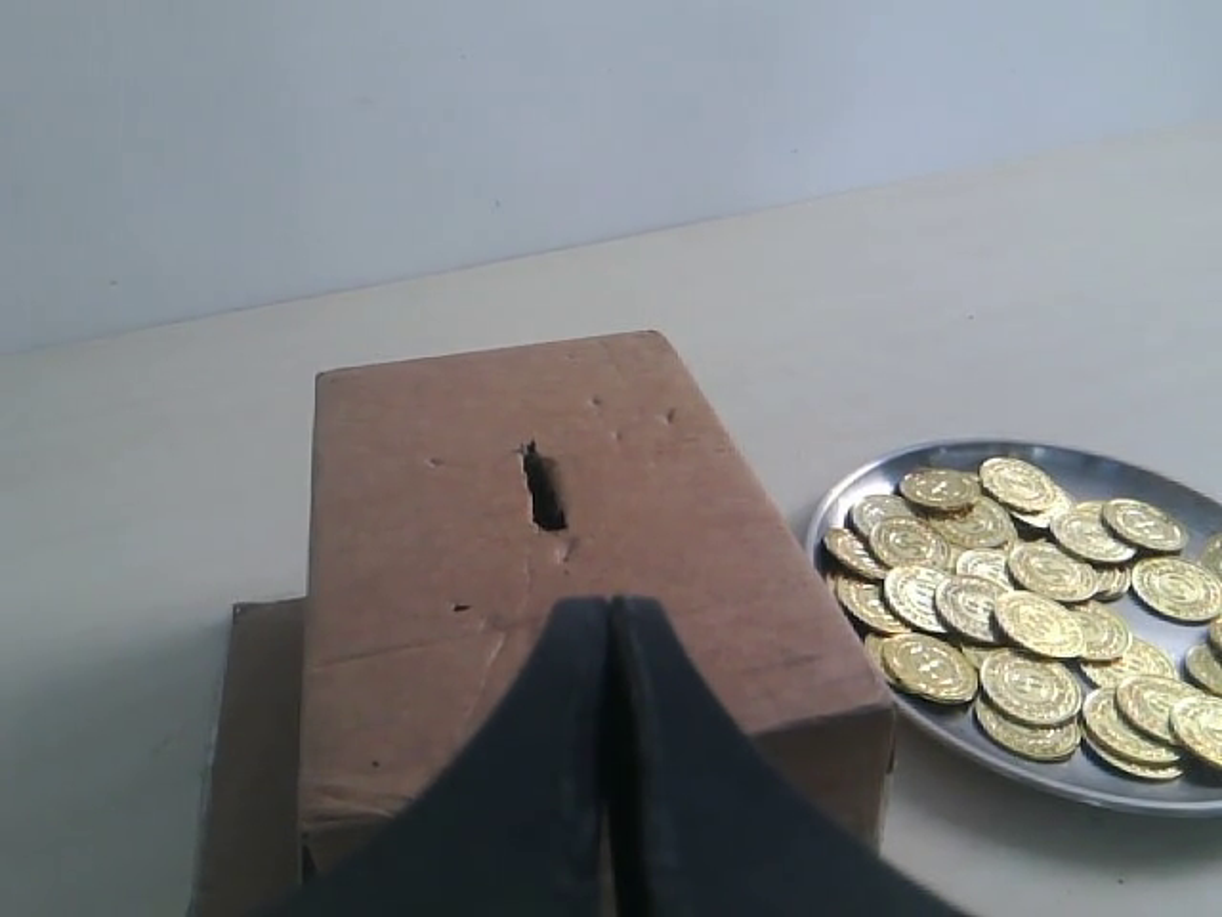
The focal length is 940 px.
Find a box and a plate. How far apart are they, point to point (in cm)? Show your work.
Box: pixel (667, 497), depth ≈ 27.8 cm
Plate: pixel (1146, 789), depth ≈ 31.0 cm
Difference across the image ≈ 18.6 cm
Depth difference = 31.0 - 27.8 = 3.2 cm
Total distance = √(difference across the image² + depth difference²) = √(18.6² + 3.2²) = 18.9 cm
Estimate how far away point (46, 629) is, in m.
0.39
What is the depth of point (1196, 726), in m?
0.33
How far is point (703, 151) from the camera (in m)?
0.71
